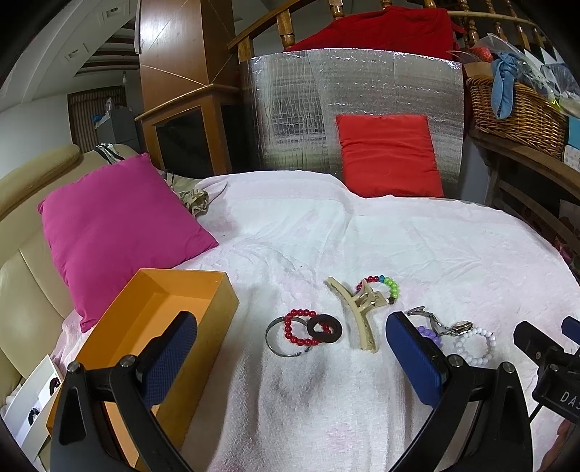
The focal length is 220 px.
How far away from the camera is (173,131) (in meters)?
0.77

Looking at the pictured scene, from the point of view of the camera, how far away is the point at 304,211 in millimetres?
546

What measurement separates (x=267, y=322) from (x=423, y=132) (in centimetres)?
92.4

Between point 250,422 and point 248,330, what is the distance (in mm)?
128

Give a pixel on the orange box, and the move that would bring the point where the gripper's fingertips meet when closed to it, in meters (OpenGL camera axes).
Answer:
(145,327), offset (-0.240, -0.095, -0.169)

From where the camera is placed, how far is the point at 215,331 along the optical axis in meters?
0.26

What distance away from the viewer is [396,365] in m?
0.21

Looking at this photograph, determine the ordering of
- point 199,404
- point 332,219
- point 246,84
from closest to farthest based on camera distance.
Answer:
point 199,404
point 332,219
point 246,84

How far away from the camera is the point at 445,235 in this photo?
1.347ft

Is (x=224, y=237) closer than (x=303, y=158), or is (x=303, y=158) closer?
(x=224, y=237)

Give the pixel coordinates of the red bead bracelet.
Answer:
[299,329]

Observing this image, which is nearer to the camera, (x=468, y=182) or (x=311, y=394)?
(x=311, y=394)

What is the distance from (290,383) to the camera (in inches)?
8.50

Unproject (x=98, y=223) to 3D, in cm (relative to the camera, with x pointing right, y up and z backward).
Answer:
(-39.3, 5.3, -33.1)

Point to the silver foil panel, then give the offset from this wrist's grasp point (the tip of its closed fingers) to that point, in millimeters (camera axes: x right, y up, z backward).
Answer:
(355, 109), offset (282, 628, -650)

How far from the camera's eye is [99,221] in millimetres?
335

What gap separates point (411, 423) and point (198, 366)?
0.24 metres

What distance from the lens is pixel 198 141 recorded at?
792 millimetres

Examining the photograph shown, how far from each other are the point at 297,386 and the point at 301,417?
0.04 m

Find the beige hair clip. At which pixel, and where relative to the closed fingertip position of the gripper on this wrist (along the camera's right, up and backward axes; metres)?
(357,314), offset (0.087, -0.048, -0.135)

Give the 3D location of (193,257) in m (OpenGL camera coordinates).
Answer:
(-0.219, -0.017, -0.476)
